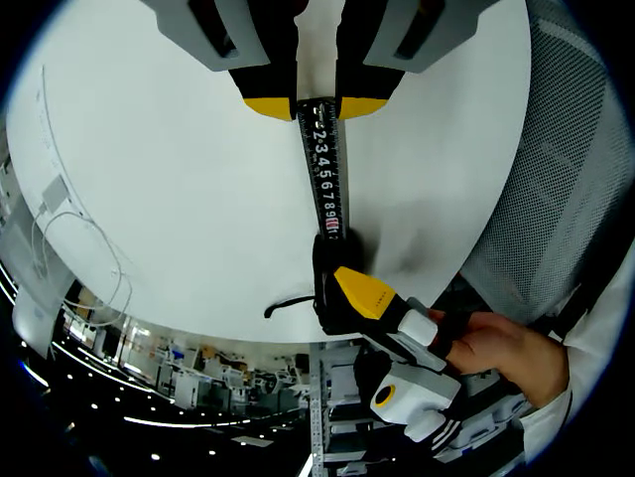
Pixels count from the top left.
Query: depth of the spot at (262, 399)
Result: Close to 376.9 cm.
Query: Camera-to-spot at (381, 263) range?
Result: The depth is 24.8 cm.
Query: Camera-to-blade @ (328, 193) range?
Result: That's 15.0 cm.
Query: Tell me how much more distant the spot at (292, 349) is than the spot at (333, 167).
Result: Depth difference is 273.3 cm.
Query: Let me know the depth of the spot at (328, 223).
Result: Maybe 17.6 cm.
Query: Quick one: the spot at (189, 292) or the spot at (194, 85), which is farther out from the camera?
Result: The spot at (189, 292) is farther.
